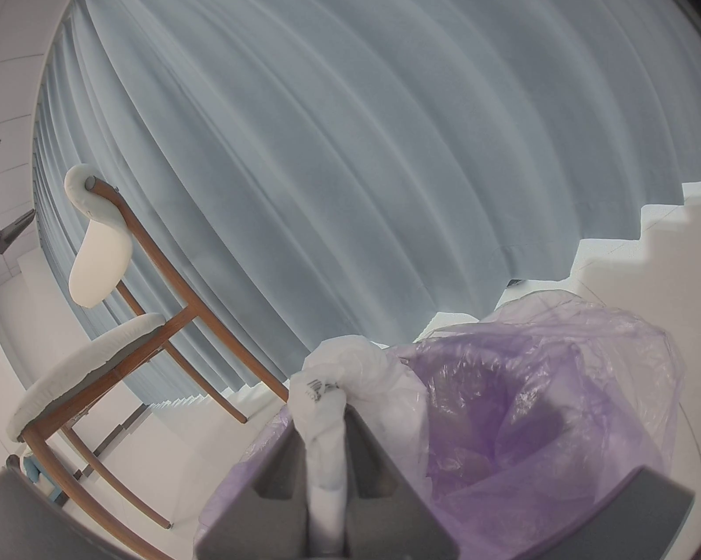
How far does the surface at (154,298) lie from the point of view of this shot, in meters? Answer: Roughly 0.730 m from the viewpoint.
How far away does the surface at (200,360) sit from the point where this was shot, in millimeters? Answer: Its depth is about 842 mm.
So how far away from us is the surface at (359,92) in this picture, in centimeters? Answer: The camera is 32.5 cm from the surface at (359,92).
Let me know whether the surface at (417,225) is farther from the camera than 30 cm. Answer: Yes.
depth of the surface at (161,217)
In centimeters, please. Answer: Depth: 53.2 cm.
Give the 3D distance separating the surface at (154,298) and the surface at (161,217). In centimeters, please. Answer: Looks like 40.4 cm.
